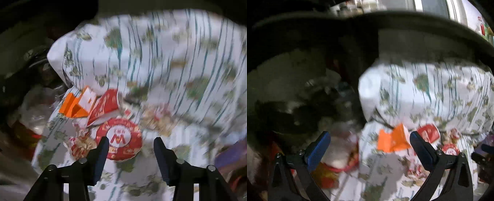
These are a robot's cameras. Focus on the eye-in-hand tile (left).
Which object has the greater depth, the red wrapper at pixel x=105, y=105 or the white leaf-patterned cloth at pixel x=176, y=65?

The red wrapper

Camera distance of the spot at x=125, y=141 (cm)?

20.1 centimeters

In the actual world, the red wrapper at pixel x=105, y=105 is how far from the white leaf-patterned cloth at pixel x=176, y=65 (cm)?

20.2 centimeters

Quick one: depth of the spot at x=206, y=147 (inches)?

10.4 inches

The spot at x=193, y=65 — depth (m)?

0.200 meters

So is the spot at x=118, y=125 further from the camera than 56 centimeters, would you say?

No

